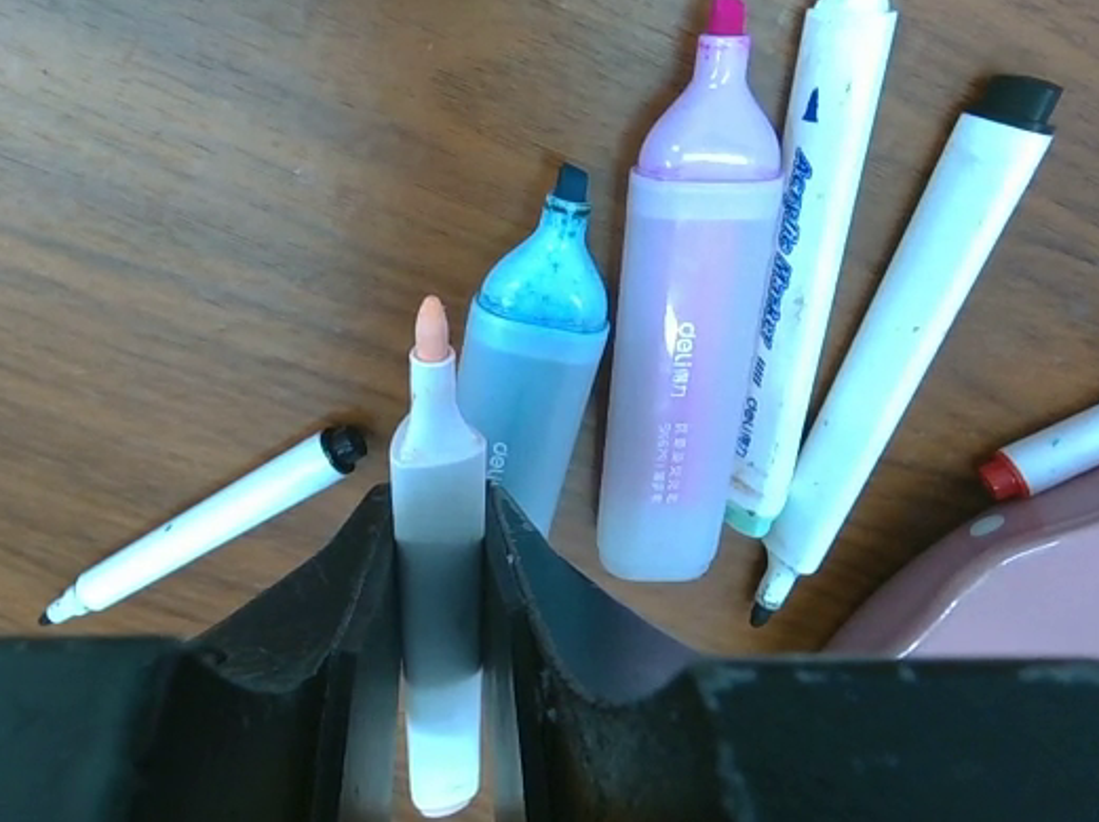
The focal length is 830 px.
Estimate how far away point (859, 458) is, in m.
0.150
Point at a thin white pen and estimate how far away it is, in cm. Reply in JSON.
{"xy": [199, 532], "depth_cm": 16.8}
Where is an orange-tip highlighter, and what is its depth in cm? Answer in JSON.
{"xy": [435, 420], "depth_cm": 12.1}
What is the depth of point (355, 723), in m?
0.067
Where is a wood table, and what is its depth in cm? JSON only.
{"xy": [9, 135], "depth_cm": 13.7}
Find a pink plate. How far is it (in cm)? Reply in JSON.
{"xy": [1000, 578], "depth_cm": 14.9}
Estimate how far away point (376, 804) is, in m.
0.086
